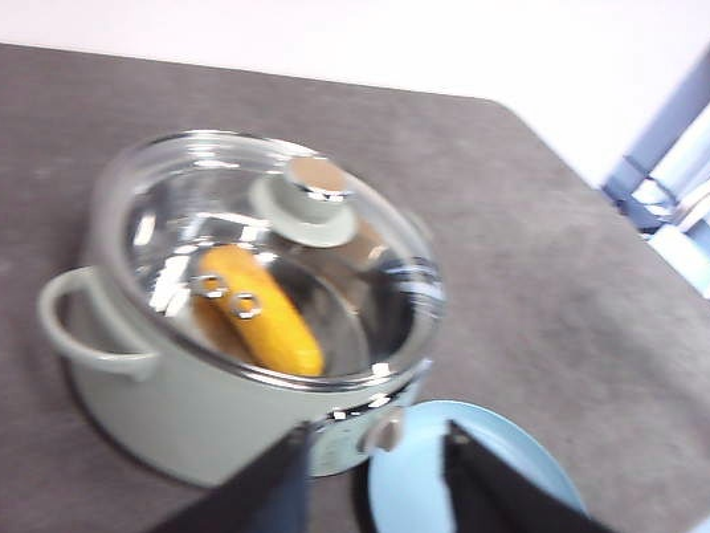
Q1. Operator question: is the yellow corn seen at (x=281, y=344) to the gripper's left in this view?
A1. Yes.

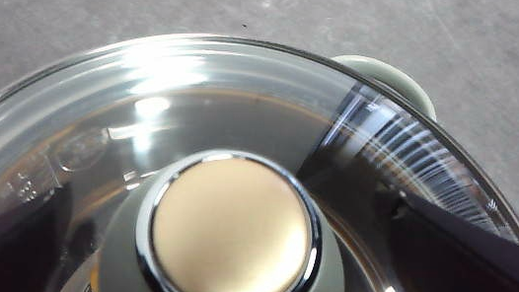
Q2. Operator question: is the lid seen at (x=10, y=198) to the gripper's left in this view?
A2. Yes.

